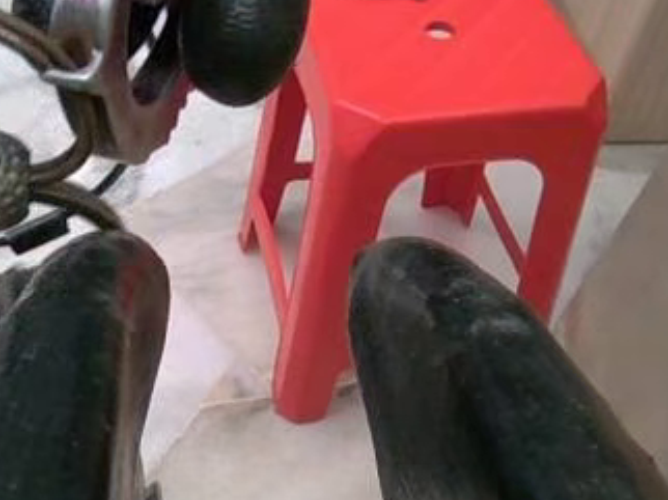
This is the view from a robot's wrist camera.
Pixel 573,65 appears at a camera distance of 785 mm.
Pixel 227,291 has a depth from the camera of 1127 mm.
Judging by eye, pixel 461,212 is 1172 mm from the camera.
Pixel 7,345 lies at a distance from pixel 519,316 of about 46 mm.
Pixel 635,312 lies at roughly 350 mm from the camera.
The range from the camera to pixel 272,185 is 1010 mm.
Measured from the camera, pixel 519,316 is 77 mm away.
